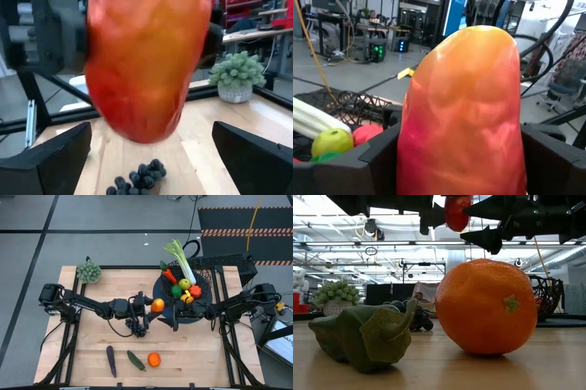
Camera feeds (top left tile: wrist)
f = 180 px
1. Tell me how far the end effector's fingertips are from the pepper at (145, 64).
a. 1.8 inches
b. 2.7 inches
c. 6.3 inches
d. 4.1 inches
a
